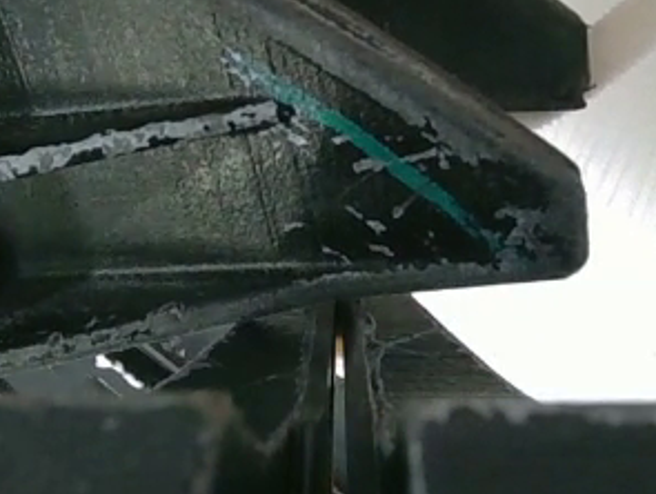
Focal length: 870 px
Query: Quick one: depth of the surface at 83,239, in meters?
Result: 0.101m
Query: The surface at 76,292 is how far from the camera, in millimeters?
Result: 103mm
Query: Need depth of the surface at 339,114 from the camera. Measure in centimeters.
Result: 8.4cm
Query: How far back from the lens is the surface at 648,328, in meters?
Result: 0.206m
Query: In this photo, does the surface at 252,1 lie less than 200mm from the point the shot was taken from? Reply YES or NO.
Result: YES
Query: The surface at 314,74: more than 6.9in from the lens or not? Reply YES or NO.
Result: NO
